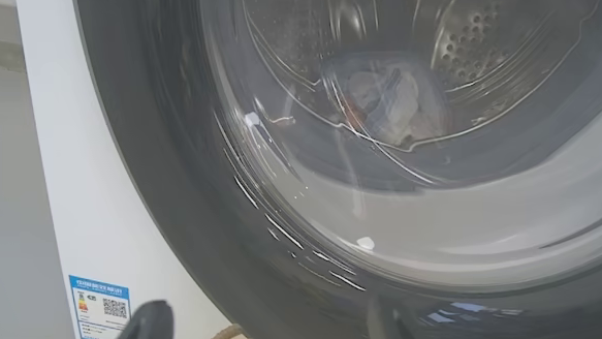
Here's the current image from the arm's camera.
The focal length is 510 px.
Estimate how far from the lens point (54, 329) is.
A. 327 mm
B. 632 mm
B. 632 mm
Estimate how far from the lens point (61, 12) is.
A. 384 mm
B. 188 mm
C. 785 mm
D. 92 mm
A. 384 mm
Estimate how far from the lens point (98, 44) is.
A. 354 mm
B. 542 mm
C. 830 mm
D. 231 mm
A. 354 mm
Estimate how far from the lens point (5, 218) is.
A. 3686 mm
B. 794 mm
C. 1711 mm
B. 794 mm
